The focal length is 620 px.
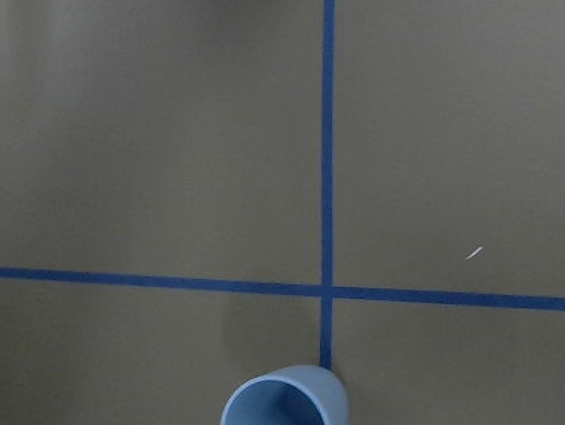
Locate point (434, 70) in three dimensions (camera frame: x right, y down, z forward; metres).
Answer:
(0.126, -0.118, 0.504)

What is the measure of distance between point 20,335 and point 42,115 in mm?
215

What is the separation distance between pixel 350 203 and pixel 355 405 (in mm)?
164

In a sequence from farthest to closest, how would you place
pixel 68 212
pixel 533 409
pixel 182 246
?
pixel 68 212 → pixel 182 246 → pixel 533 409

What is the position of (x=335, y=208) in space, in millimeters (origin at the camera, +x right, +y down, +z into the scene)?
(45, -4, 525)

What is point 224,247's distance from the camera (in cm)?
55.4

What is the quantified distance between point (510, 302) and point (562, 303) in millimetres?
38

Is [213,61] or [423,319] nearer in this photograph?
[423,319]

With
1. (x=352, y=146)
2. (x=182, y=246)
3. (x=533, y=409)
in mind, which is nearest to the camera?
(x=533, y=409)

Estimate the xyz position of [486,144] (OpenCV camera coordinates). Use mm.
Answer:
(164, -55, 489)

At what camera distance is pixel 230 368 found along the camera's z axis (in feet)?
1.793

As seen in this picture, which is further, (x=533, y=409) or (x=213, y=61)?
(x=213, y=61)

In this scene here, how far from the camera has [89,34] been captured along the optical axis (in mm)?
611

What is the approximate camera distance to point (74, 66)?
61.4cm

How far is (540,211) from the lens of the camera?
0.474m

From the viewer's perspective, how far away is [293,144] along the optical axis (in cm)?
53.9

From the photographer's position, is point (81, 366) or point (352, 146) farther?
point (81, 366)

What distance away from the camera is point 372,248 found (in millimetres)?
513

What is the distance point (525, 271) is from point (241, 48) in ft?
1.014

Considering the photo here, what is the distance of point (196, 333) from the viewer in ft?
1.832

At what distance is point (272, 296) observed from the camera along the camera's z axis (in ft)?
1.765

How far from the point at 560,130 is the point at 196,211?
0.315 m

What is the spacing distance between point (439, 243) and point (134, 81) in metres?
0.322
